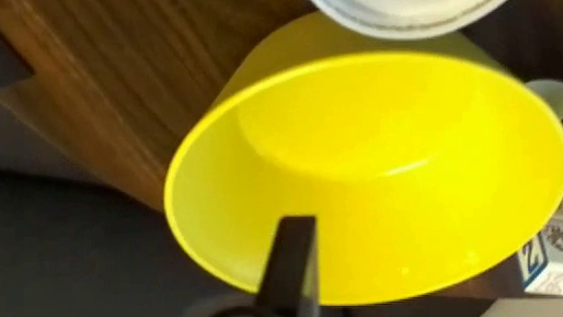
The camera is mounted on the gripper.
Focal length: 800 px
In camera coordinates, the spot at pixel (x=313, y=127) has a depth of 16.3in.
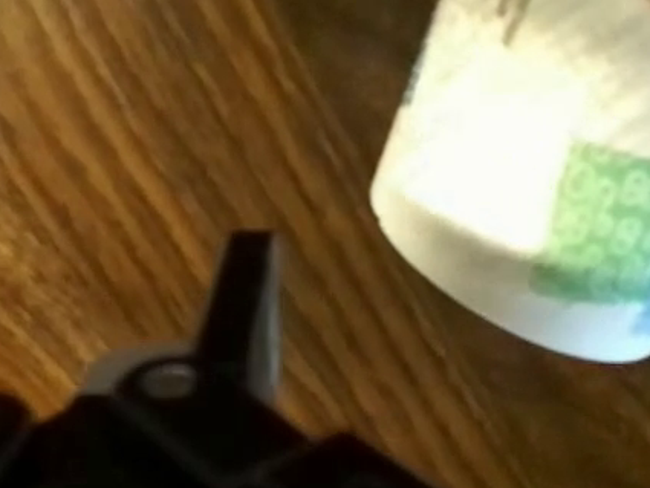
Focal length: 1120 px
In camera coordinates, the spot at pixel (x=635, y=153) has a depth of 6.2in.
